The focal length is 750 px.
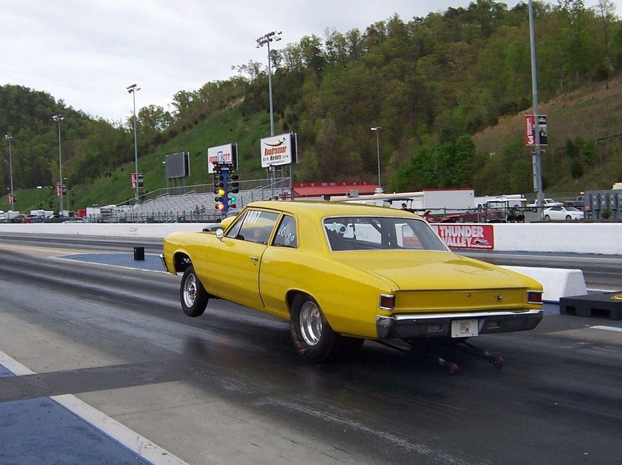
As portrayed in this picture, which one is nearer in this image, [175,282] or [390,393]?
[390,393]

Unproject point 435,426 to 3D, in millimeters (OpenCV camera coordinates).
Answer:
(897, 1394, 5363)

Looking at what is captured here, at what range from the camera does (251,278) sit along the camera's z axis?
325 inches

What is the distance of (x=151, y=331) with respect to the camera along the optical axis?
966cm

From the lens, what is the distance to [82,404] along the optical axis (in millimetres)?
6066

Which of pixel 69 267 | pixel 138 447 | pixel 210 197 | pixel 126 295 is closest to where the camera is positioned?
pixel 138 447

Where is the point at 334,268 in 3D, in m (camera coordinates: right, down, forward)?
(0.22, 0.34, 6.95)

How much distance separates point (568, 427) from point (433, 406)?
41.3 inches

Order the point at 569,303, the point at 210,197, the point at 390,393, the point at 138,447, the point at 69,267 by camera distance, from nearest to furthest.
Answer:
the point at 138,447 < the point at 390,393 < the point at 569,303 < the point at 69,267 < the point at 210,197

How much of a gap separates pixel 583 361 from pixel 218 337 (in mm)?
4193

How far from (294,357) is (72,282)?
994 cm

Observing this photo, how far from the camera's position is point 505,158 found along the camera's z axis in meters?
74.8

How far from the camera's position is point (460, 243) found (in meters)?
27.2

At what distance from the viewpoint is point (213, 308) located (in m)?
11.6

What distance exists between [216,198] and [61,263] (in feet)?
60.3

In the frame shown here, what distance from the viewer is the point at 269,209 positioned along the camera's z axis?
28.2 feet

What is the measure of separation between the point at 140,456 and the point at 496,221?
34.9m

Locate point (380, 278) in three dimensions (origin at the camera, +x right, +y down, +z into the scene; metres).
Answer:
(0.61, 0.41, 6.55)

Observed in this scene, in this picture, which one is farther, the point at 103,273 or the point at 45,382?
the point at 103,273

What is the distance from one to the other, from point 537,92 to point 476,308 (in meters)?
29.2

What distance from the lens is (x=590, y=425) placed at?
5324 mm

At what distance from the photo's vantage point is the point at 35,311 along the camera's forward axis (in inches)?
465

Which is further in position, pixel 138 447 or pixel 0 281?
pixel 0 281
